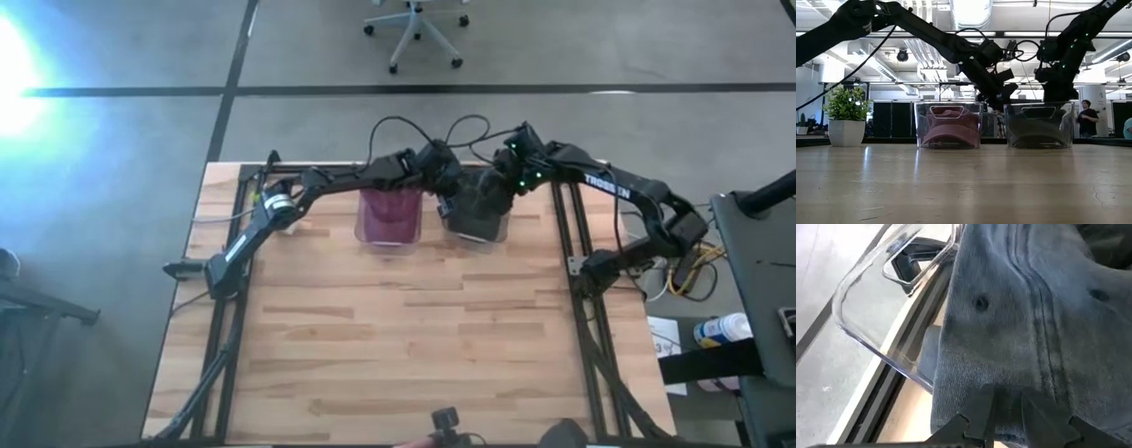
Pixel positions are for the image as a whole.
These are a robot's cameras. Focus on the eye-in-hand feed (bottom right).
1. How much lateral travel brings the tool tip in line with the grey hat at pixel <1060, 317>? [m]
Roughly 0.022 metres to the right.
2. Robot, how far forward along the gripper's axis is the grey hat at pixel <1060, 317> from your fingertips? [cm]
About 1.0 centimetres, forward only.
